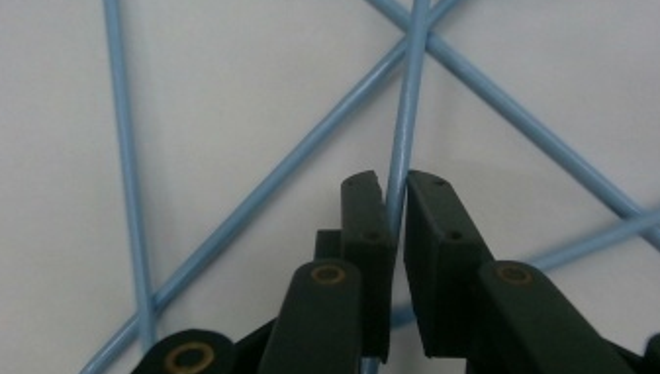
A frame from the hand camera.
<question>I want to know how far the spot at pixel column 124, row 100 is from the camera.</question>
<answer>13.9 cm.</answer>
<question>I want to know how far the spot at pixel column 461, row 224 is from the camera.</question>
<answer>7.7 cm.</answer>
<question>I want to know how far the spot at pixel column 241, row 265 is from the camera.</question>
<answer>12.5 cm.</answer>
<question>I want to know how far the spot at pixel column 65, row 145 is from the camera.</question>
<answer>13.9 cm.</answer>
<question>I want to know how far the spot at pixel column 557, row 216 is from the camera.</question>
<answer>11.5 cm.</answer>
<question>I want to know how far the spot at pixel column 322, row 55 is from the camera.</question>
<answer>13.3 cm.</answer>
